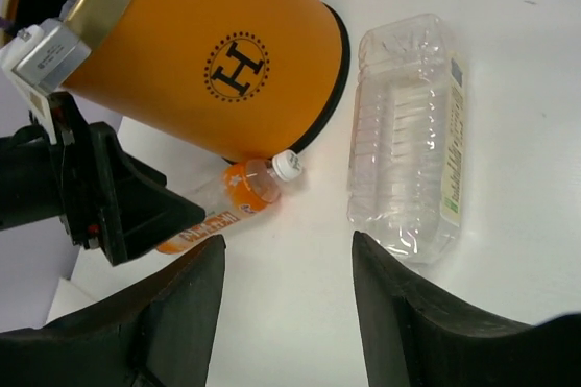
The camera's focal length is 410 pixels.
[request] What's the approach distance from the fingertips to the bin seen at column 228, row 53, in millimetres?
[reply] 232
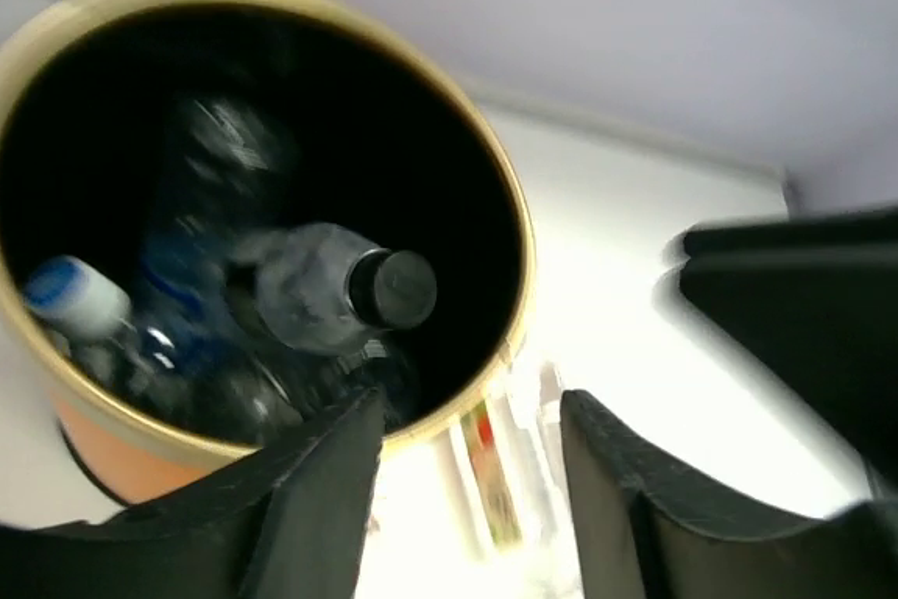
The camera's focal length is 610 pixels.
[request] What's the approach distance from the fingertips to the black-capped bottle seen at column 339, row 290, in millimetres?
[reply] 100
